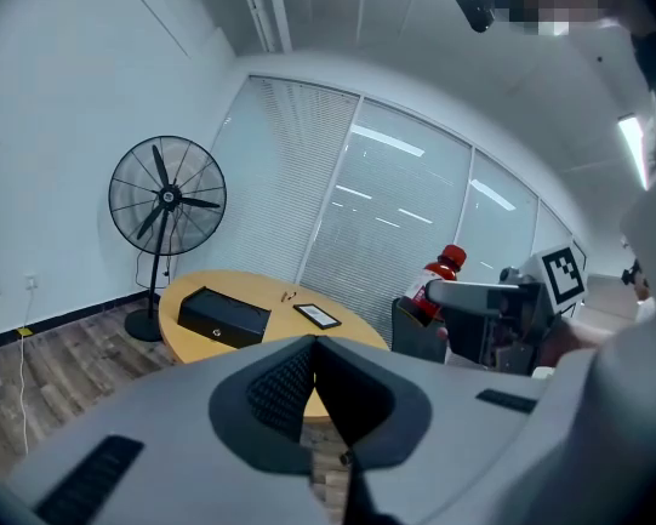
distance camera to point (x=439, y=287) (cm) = 18.4
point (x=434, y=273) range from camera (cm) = 20.1
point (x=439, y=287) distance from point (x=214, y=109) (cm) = 201.0
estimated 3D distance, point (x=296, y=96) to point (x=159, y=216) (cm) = 145.4
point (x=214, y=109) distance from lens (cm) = 112.6
